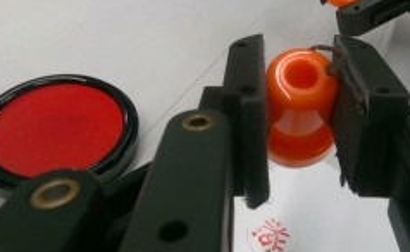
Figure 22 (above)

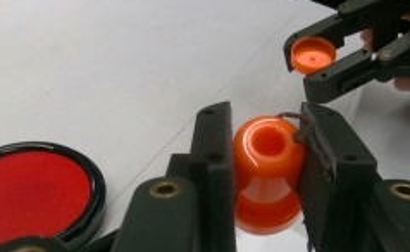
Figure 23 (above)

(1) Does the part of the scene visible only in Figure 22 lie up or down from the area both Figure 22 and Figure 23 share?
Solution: down
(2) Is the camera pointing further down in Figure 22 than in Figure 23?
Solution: yes
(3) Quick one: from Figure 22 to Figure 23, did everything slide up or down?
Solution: down
